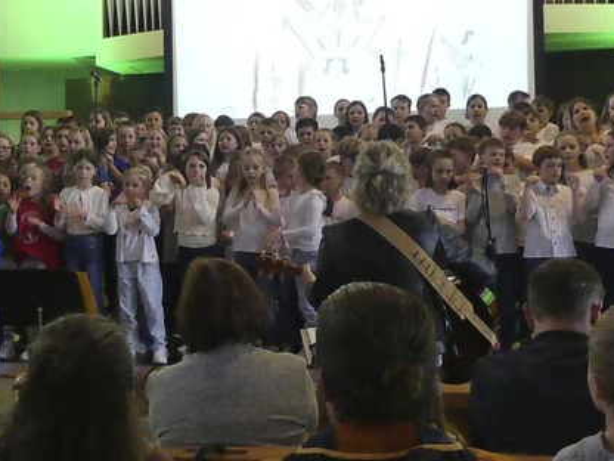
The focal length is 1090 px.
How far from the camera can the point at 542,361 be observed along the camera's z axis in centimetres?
266

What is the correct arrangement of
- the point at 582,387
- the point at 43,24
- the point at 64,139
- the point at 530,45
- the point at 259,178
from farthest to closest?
the point at 43,24 → the point at 530,45 → the point at 64,139 → the point at 259,178 → the point at 582,387

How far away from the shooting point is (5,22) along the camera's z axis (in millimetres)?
13649

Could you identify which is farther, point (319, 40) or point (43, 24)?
point (43, 24)

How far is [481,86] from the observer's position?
10217 mm

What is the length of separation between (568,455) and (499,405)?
53cm

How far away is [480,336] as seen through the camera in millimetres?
4602

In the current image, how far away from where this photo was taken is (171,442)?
2.69m

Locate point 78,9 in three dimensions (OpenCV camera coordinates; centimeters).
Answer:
(-287, -278, 1367)

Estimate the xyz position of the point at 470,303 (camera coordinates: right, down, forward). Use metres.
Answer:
(0.64, 0.29, 4.32)

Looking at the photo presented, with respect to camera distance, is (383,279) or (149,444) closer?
(149,444)

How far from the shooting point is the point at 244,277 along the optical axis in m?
2.84

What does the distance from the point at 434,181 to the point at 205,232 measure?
4.95ft

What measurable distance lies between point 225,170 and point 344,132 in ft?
5.24

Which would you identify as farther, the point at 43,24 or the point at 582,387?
the point at 43,24

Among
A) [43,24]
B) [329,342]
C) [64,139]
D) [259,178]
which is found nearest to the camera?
[329,342]

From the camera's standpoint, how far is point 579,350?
2.68 meters

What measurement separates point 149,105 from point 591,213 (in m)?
8.51

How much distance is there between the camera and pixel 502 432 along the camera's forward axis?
8.80ft

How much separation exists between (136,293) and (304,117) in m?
2.54

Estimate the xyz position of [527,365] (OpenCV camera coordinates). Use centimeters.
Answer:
(53, 33, 266)

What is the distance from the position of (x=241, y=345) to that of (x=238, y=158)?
407 cm

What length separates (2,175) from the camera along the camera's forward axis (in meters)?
7.16
